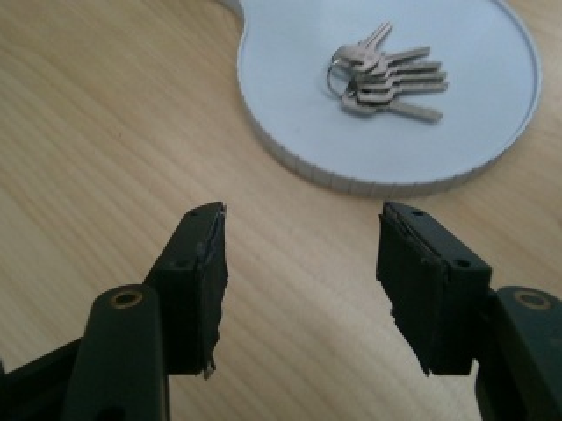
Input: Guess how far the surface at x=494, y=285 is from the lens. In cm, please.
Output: It's roughly 18.0 centimeters from the lens.
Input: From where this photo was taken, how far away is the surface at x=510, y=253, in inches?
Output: About 7.3 inches from the camera.
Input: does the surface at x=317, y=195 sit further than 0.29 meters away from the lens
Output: No
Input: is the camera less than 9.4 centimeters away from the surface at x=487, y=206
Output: No
